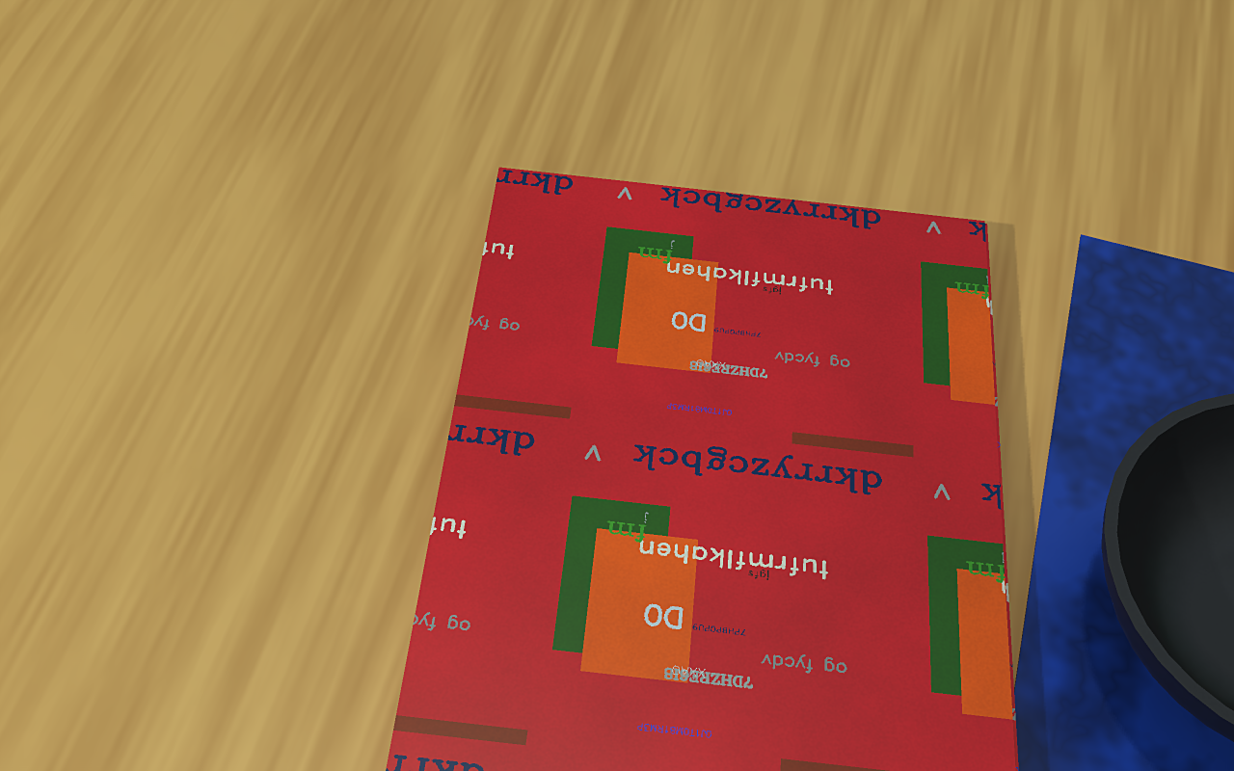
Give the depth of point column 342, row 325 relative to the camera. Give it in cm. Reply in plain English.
The range from the camera to point column 342, row 325 is 42.2 cm.
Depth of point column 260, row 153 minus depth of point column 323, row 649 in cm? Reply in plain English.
Relative to the camera, point column 260, row 153 is deeper than point column 323, row 649 by 8.9 cm.
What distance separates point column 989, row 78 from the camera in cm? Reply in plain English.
The range from the camera to point column 989, row 78 is 49.3 cm.
